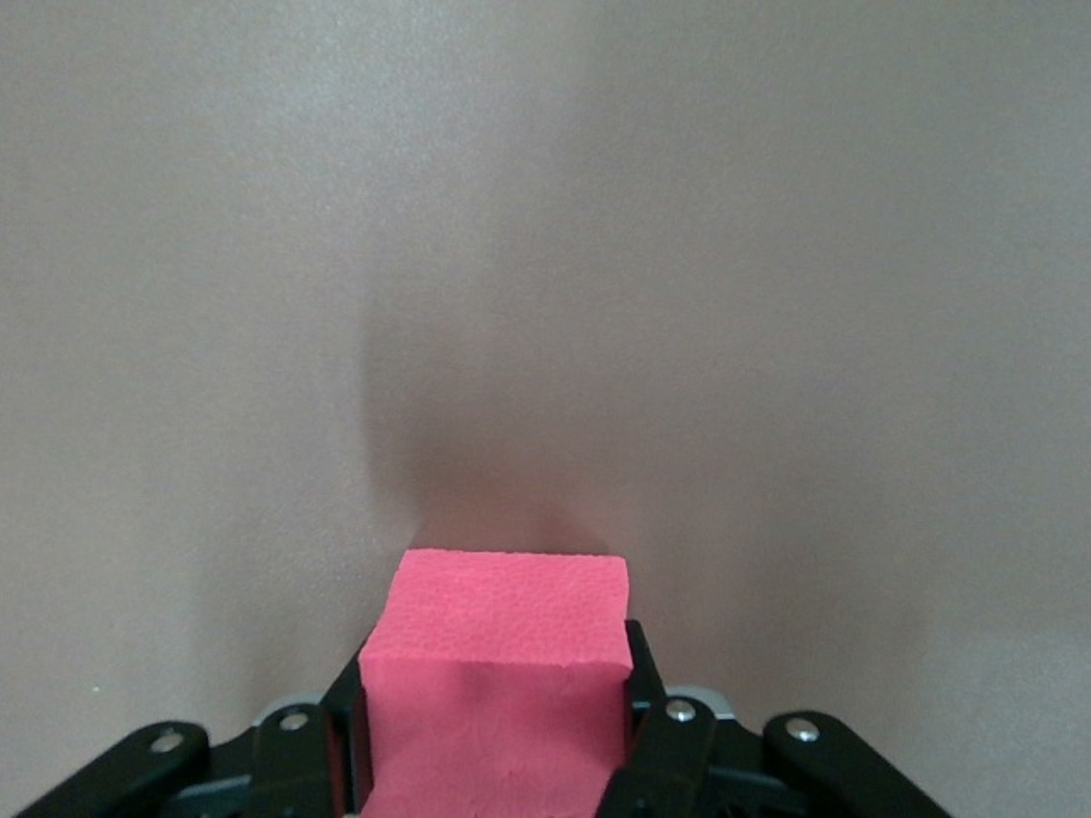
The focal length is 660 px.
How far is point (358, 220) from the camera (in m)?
0.165
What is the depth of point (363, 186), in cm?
16.3
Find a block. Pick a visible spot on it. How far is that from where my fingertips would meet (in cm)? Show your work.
Where the fingertips would meet: at (506, 651), depth: about 16.4 cm
Block: at (498, 663), depth: about 12.7 cm
Ahead = object depth - fingertip depth = 12.7 - 16.4 = -3.7 cm
Right of the fingertips: about 0.1 cm
Down from the fingertips: about -1.1 cm
Total distance = sqrt(ahead^2 + right^2 + down^2) = sqrt((-3.7)^2 + 0.1^2 + (-1.1)^2) = 3.9 cm
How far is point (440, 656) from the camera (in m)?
0.127
